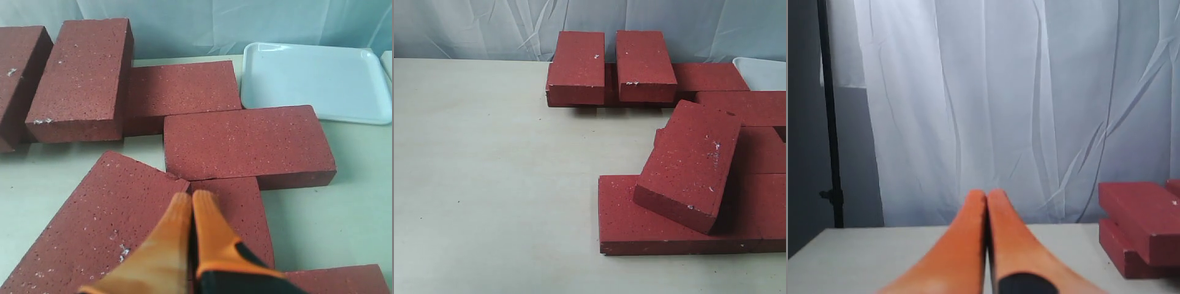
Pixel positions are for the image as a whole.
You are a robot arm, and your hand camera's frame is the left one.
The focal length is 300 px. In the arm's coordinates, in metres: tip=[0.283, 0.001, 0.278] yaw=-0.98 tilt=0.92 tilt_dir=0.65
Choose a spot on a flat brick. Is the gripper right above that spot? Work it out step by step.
Flat brick: at (248, 147)
Spot straight below the gripper: (207, 291)
Offset right in the picture: about 0.065 m
Offset up in the picture: about 0.179 m
Picture right, in the arm's axes = (cos(yaw), sin(yaw)) = (cos(-0.98), sin(-0.98)) = (0.557, -0.830)
Picture up, in the arm's axes = (-sin(yaw), cos(yaw)) = (0.830, 0.557)
Move = offset right * picture right + offset up * picture up = 0.065 * (0.557, -0.830) + 0.179 * (0.830, 0.557) = (0.185, 0.046) m
Target = tip + move = (0.283, 0.001) + (0.185, 0.046) = (0.468, 0.047) m
Distance to move = sqrt(0.185^2 + 0.046^2) = 0.191 m
Lined up (within 0.02 m)? 0.191 >= 0.02, so no
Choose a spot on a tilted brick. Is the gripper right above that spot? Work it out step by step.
Tilted brick: at (101, 226)
Spot straight below the gripper: (207, 291)
Offset right in the picture: about -0.110 m
Offset up in the picture: about 0.052 m
Picture right, in the arm's axes = (cos(yaw), sin(yaw)) = (cos(-0.98), sin(-0.98)) = (0.557, -0.830)
Picture up, in the arm's axes = (-sin(yaw), cos(yaw)) = (0.830, 0.557)
Move = offset right * picture right + offset up * picture up = -0.110 * (0.557, -0.830) + 0.052 * (0.830, 0.557) = (-0.018, 0.120) m
Target = tip + move = (0.283, 0.001) + (-0.018, 0.120) = (0.265, 0.121) m
Distance to move = sqrt((-0.018)^2 + 0.120^2) = 0.121 m
Lined up (within 0.02 m)? 0.121 >= 0.02, so no
